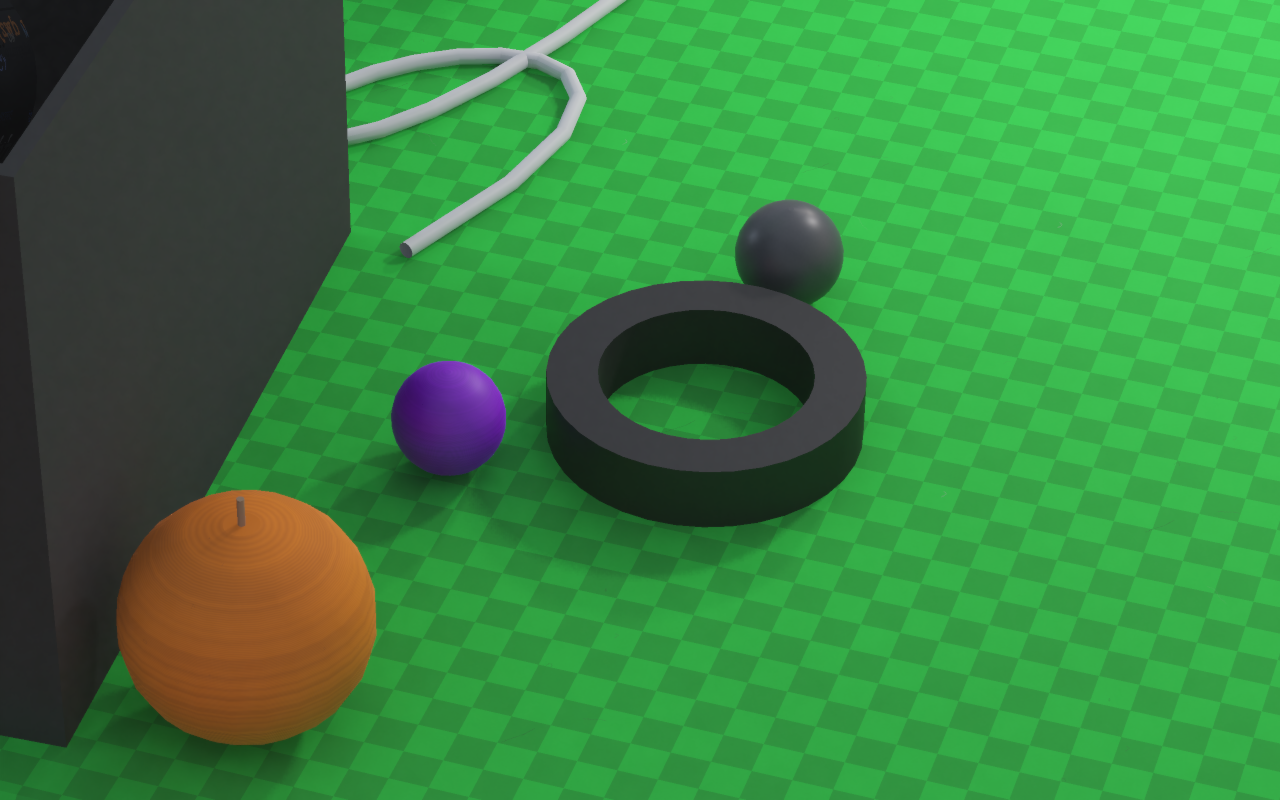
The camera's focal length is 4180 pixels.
Would you say pixel (525, 707) lies more than 95 centimeters from where the camera is? yes
Would you say pixel (73, 729) lies more than 300 centimeters from where the camera is? no
Would you say the ball seen at (448, 418) lies more than 200 centimeters from where the camera is? no
Would you say pixel (360, 155) lies more than 100 centimeters from where the camera is? yes
Would you say pixel (452, 372) lies more than 300 centimeters from where the camera is? no
Would you say pixel (420, 383) lies more than 110 centimeters from where the camera is? yes
How much farther than pixel (278, 628) is pixel (353, 87) from the camera? ~35 centimeters
If I drew a straight line from the ball seen at (448, 418) to pixel (353, 87), how long would it be? ~26 centimeters
